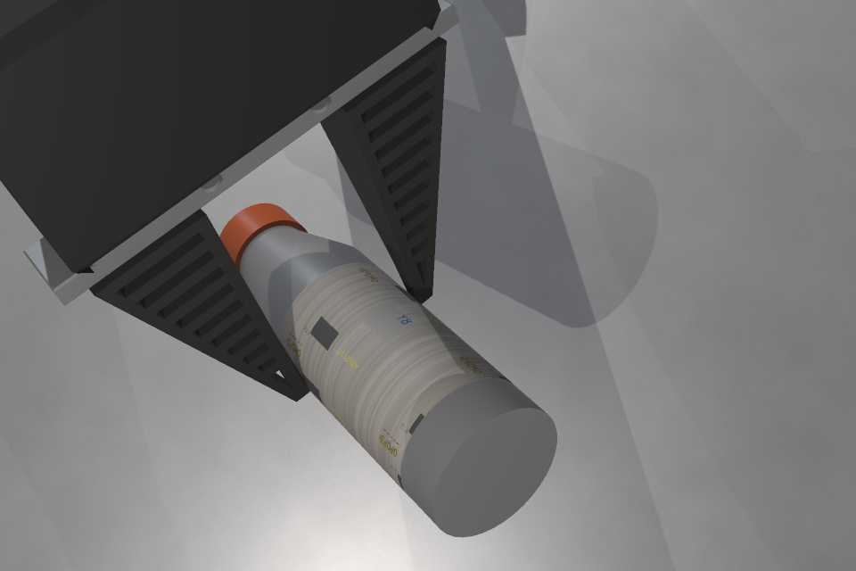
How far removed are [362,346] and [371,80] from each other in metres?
0.078

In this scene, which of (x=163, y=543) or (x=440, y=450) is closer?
(x=440, y=450)

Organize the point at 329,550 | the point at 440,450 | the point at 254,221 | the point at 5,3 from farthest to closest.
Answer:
the point at 329,550 > the point at 254,221 > the point at 440,450 > the point at 5,3

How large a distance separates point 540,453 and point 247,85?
5.13 inches

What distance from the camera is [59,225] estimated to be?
27.1 cm

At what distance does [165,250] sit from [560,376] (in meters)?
0.321

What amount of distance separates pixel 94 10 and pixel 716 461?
412 mm

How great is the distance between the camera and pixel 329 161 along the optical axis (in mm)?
600

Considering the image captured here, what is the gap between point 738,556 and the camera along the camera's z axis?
57.0cm

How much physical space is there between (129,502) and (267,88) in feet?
1.128

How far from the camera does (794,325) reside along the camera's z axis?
58.6 cm

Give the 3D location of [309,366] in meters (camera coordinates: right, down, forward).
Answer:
(-0.035, 0.024, 0.356)

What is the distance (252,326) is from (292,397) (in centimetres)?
3.9

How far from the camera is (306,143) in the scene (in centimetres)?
60.2

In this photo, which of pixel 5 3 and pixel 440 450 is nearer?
pixel 5 3

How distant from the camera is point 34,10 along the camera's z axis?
0.250m

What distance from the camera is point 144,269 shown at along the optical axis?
0.293 metres

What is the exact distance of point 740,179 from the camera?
1.959 feet

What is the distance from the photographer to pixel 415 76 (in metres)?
0.320

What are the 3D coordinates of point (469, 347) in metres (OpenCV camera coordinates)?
(0.012, 0.018, 0.345)

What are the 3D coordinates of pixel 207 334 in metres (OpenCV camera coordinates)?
(-0.059, 0.013, 0.322)

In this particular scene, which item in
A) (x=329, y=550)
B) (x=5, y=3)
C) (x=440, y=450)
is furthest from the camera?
(x=329, y=550)
